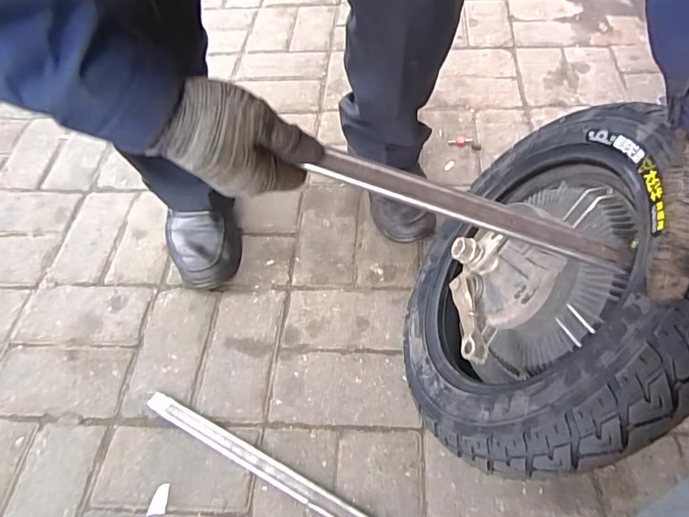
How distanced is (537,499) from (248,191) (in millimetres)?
462

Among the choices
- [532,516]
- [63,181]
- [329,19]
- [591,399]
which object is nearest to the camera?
[591,399]

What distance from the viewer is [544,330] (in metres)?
0.45

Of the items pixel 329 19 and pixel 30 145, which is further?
pixel 329 19

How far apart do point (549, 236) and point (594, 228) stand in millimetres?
96

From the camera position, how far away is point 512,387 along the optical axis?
389 mm

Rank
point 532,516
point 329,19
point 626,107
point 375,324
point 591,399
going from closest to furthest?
point 591,399 → point 626,107 → point 532,516 → point 375,324 → point 329,19

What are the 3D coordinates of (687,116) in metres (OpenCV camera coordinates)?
(0.219, -0.090, 0.283)

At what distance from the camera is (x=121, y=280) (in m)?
0.75

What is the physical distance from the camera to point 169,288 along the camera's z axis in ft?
2.40

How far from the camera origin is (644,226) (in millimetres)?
350

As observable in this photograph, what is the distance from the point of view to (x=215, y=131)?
1.007 feet

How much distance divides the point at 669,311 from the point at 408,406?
0.35m

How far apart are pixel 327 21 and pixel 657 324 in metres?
1.05

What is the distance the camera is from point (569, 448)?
32.6 cm

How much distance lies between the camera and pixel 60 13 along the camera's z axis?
24.0 cm

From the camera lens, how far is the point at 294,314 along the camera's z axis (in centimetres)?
68.2

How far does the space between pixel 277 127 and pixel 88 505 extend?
52.3cm

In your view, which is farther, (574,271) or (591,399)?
(574,271)

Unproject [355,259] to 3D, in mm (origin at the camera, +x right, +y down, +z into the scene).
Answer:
(19, 1, 722)

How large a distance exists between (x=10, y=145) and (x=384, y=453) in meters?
0.96

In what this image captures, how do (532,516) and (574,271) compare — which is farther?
(532,516)

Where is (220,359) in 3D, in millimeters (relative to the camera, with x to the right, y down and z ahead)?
(-169, 139, 652)
